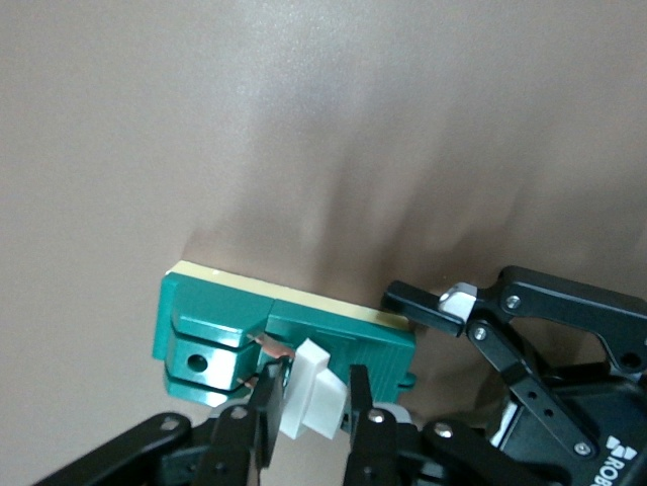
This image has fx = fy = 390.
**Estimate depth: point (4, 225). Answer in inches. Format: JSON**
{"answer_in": 7.6}

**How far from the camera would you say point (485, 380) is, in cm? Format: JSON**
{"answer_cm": 20.3}

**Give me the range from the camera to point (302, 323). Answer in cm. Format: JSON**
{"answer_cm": 16.5}

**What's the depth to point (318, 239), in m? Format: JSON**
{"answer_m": 0.188}

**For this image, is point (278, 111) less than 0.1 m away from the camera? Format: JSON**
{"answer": false}

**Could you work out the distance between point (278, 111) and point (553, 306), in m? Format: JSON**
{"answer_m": 0.133}

